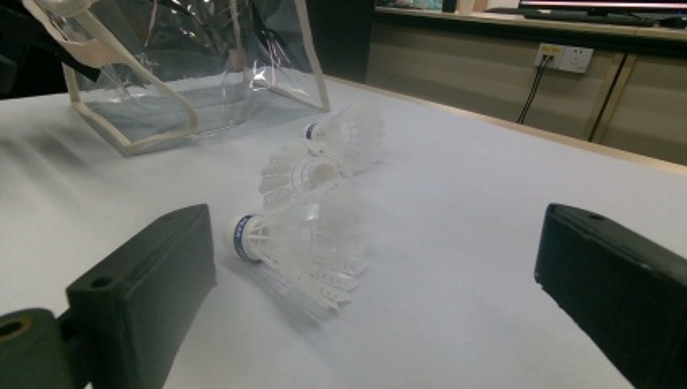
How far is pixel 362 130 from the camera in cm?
31.9

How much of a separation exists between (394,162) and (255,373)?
0.767 feet

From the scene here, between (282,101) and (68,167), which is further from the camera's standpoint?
(282,101)

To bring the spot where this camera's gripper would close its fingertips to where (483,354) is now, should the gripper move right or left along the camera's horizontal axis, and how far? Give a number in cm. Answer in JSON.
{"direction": "right", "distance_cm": 5.5}

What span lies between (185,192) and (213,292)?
117 mm

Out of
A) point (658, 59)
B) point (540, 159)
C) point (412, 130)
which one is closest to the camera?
point (540, 159)

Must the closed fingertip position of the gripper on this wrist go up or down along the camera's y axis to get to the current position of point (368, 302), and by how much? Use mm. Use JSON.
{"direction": "down", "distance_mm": 50}

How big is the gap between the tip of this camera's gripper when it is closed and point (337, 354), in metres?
0.08

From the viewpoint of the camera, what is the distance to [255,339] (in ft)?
0.53

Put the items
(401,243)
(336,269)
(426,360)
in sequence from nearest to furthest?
(426,360) → (336,269) → (401,243)

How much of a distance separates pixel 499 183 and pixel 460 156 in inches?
2.33

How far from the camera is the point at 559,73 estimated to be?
1.35 m

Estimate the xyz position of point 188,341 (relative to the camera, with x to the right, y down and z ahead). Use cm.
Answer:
(-7.0, 6.6, 15.8)

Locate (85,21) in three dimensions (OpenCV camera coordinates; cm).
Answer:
(-17.8, -11.9, 24.2)

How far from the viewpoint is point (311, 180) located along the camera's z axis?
0.848 ft

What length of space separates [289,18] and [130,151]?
21.2cm

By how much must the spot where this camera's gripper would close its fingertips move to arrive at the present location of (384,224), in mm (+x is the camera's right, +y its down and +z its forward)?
(20, 15, 135)

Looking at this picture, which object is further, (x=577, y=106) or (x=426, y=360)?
(x=577, y=106)

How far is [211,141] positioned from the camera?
361mm

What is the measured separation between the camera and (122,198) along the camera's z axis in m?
0.26

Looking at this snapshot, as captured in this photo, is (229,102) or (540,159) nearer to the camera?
(540,159)

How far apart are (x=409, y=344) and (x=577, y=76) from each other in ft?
4.98

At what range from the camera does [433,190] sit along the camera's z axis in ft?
0.96

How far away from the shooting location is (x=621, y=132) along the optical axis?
1279 millimetres

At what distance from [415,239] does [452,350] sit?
84 mm

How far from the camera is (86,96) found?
429 millimetres

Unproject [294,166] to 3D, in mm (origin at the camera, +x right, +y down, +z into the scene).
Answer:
(-34, -19, 241)
